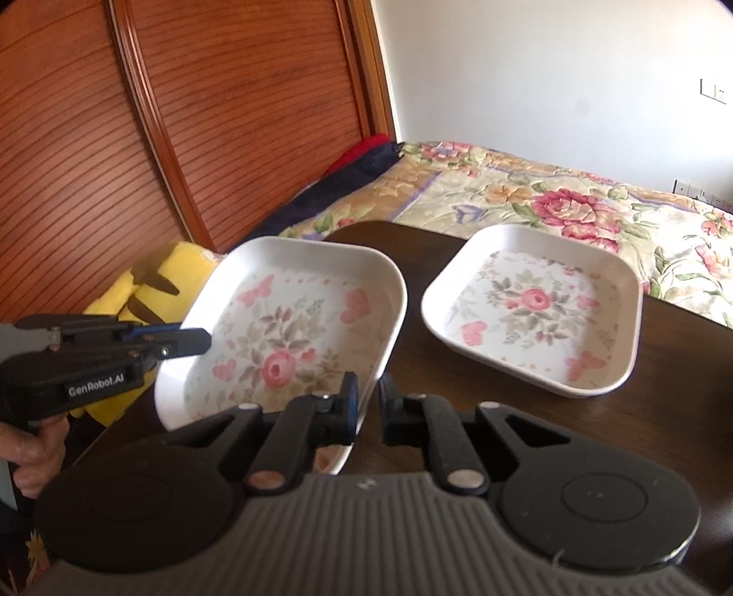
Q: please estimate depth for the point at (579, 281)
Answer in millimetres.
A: Approximately 227 mm.
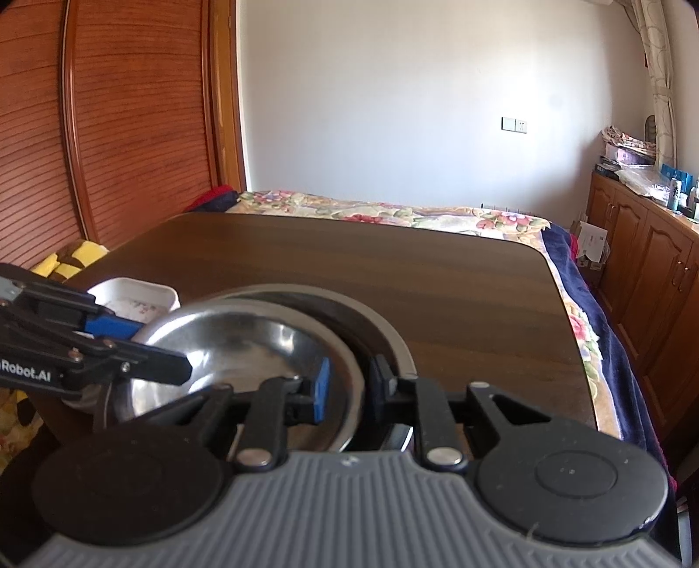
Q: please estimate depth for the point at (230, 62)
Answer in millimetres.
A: Approximately 1809 mm.
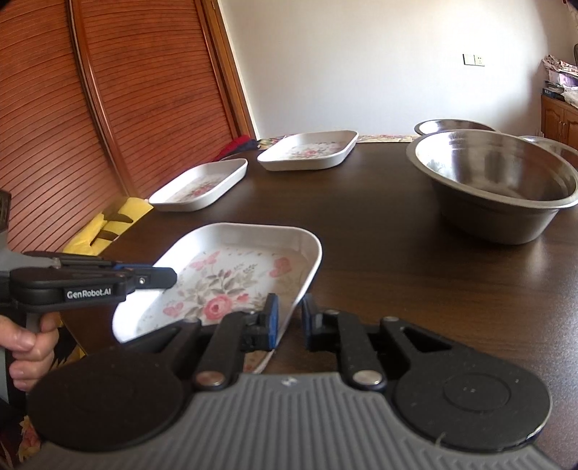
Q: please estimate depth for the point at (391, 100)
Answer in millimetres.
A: Approximately 1729 mm.
